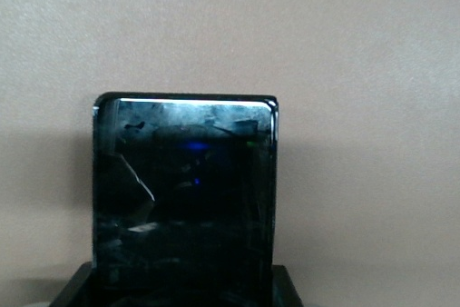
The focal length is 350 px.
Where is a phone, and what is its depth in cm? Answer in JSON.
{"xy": [185, 163], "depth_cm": 13.7}
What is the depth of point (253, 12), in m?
0.152
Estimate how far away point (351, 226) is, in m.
0.173
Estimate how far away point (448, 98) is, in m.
0.175
